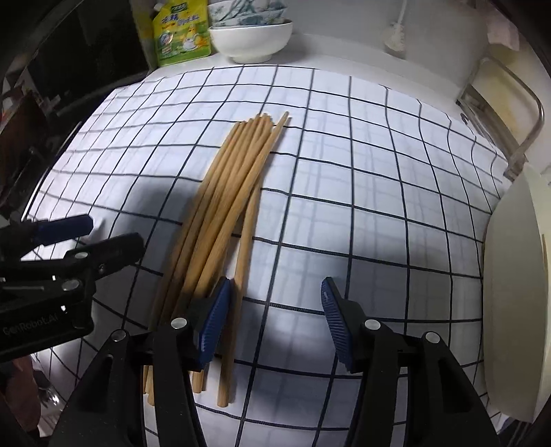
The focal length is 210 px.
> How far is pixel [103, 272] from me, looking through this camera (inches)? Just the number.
3.0
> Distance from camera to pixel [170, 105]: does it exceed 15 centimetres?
yes
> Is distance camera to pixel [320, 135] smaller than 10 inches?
yes
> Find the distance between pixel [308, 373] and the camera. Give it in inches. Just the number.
4.1
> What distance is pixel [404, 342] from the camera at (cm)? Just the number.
6.6
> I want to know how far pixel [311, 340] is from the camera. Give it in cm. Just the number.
11.4
